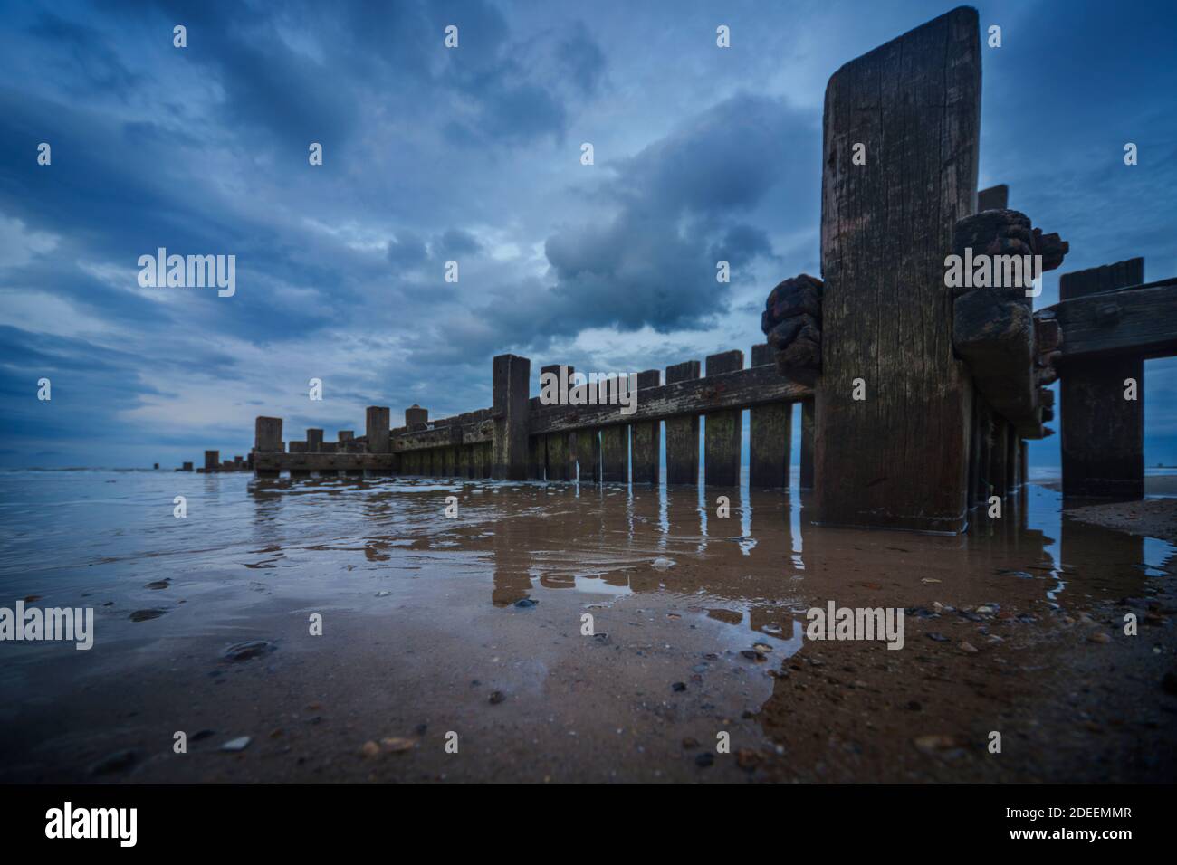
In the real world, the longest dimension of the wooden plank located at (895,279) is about 4.0 ft.
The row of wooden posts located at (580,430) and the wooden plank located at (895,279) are 6.0 ft apart.
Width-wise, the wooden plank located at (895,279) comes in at 1.0 ft.
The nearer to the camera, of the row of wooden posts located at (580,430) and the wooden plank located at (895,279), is the wooden plank.
